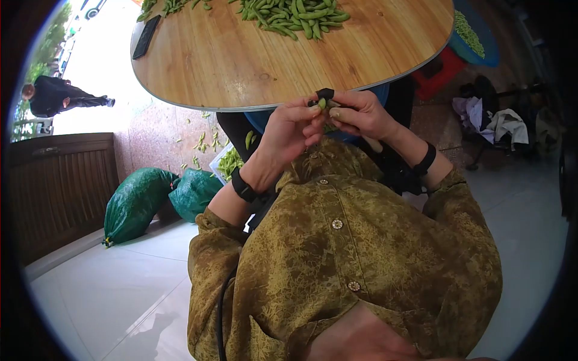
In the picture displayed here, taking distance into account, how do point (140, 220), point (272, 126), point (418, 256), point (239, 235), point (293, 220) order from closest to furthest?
point (418, 256) < point (293, 220) < point (272, 126) < point (239, 235) < point (140, 220)

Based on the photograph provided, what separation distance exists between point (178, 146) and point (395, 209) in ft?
4.707

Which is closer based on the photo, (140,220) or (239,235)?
(239,235)

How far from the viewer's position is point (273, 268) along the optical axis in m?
0.176

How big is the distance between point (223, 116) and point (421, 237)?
1.853ft

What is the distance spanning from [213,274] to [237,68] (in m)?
0.361

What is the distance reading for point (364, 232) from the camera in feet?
0.595

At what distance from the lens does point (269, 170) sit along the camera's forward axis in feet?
0.946

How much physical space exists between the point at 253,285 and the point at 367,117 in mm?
262

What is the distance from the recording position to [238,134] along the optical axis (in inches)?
20.74

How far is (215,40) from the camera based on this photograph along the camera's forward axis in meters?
0.308

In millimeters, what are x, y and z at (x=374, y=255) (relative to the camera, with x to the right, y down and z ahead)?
(84, 83, 162)

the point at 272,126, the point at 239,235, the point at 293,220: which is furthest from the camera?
the point at 239,235

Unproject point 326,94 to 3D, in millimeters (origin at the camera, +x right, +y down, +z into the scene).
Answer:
(48, -112, 239)

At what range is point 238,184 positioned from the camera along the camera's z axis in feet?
0.960

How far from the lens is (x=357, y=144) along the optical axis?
45.2 cm

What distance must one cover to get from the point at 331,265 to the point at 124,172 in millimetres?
2236

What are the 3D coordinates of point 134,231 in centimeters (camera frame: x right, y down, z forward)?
(-102.7, 37.2, 82.9)

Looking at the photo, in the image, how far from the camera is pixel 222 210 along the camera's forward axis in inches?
11.85

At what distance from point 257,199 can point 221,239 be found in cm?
9.2

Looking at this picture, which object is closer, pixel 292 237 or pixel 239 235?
pixel 292 237

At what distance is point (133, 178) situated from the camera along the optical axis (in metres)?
0.986

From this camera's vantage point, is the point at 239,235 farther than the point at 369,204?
Yes
